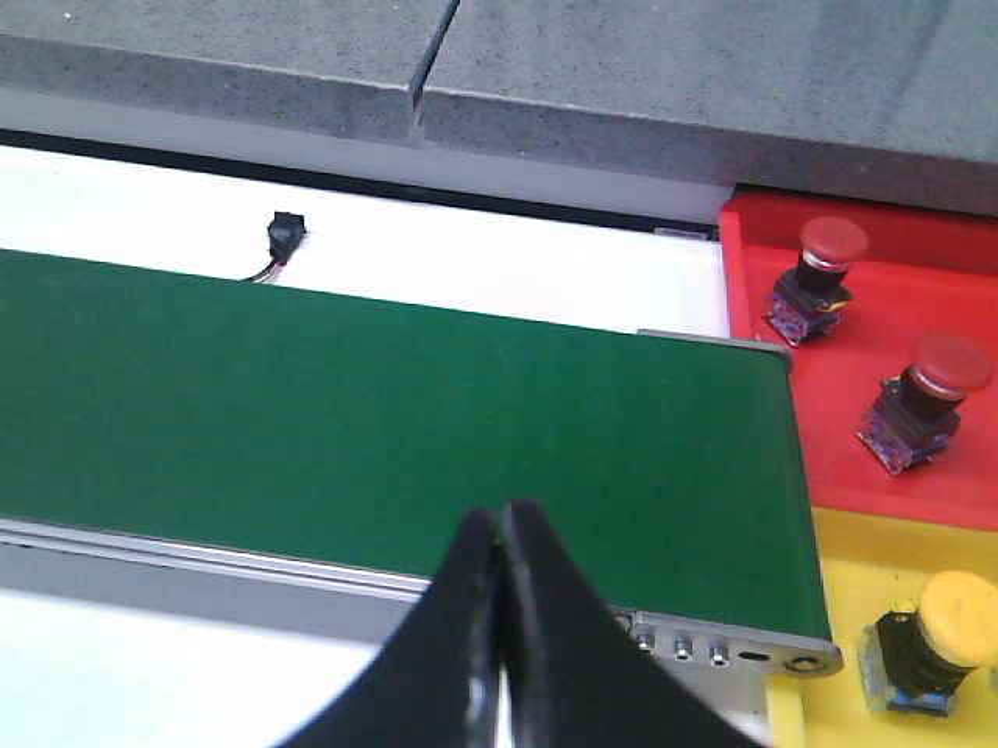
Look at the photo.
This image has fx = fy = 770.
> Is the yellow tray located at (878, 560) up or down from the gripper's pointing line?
down
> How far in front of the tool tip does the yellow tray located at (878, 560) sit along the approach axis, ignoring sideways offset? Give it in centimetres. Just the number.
23.1
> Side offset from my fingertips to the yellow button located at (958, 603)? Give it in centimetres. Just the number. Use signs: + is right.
17.4
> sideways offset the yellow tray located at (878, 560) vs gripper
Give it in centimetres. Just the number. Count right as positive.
18.8
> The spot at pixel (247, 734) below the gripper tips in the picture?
yes
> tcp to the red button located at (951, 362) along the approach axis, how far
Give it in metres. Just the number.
0.259
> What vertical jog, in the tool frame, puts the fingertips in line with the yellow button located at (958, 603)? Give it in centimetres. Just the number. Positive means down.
12.3
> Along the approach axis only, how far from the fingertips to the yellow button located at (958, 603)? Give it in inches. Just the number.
5.9
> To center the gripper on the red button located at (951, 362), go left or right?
right
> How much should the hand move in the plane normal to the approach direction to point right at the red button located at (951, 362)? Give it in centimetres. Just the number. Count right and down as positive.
[22.0, 6.6]
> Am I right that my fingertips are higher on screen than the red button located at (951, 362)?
no
